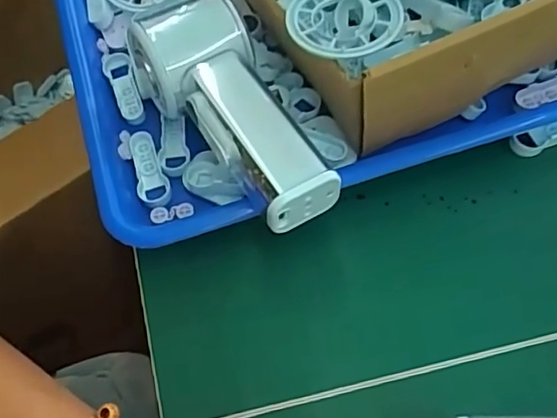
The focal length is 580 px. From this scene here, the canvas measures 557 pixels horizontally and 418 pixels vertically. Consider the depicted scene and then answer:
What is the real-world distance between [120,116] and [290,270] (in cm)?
14.8

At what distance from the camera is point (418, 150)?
31.5 cm

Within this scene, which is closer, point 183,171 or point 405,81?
point 405,81

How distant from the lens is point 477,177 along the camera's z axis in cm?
33.6

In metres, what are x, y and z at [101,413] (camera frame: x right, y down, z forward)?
(-0.081, 0.094, 0.257)

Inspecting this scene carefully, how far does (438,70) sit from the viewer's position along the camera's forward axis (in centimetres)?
29.0

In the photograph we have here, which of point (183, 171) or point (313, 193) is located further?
point (183, 171)

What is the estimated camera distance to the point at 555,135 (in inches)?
13.28

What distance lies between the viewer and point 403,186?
1.107 feet

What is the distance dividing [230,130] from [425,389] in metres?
0.16

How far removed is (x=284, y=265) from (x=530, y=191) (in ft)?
0.48

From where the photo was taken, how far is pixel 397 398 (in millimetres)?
288

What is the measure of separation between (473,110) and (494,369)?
0.482ft

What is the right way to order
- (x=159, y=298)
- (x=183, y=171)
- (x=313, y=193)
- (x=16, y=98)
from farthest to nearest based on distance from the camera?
(x=16, y=98)
(x=183, y=171)
(x=159, y=298)
(x=313, y=193)

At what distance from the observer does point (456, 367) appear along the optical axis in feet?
0.96

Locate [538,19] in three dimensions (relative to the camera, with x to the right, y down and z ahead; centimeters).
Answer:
(12.3, -8.9, 28.4)

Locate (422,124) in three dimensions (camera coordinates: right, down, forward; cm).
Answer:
(8.1, -4.8, 33.2)

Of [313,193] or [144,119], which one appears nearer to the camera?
[313,193]

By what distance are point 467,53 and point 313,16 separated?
3.13 inches

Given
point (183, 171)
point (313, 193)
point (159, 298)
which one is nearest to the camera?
point (313, 193)

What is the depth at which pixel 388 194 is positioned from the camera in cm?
33.6

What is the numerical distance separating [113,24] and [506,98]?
0.864 ft

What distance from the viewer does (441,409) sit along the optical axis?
0.934 ft
